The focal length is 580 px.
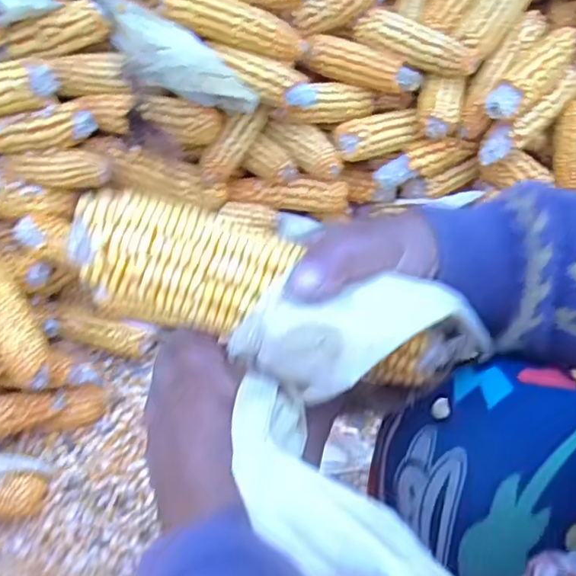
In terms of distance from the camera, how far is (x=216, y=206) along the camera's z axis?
731 millimetres

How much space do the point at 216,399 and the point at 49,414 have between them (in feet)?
1.50

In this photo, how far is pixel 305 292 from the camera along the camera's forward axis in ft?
0.81

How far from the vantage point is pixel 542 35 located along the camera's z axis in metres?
0.73

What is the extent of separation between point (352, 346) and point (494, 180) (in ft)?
1.99

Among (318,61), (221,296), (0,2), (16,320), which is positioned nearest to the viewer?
(221,296)

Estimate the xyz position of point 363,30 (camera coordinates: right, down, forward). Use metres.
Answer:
(0.095, -0.326, 0.722)

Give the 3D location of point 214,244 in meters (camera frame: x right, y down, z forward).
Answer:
(-0.032, -0.019, 0.255)

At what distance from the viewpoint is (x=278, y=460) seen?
192 mm

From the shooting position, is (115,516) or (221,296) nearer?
(221,296)

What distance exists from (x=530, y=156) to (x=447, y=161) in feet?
0.34

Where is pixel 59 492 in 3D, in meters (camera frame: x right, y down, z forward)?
(-0.246, 0.219, 0.633)

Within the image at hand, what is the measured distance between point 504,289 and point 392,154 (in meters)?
0.50

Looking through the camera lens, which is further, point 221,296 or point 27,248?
point 27,248

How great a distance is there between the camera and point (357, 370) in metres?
0.24

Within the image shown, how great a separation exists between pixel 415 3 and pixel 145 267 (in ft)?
2.15

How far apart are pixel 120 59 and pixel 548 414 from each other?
1.902ft

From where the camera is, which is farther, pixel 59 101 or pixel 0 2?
pixel 59 101

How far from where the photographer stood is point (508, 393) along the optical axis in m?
0.28

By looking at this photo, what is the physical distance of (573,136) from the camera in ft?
2.37

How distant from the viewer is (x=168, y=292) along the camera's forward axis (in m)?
0.25

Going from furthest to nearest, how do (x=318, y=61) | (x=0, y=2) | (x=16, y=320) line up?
(x=318, y=61) > (x=16, y=320) > (x=0, y=2)

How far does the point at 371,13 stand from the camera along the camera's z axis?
718 mm
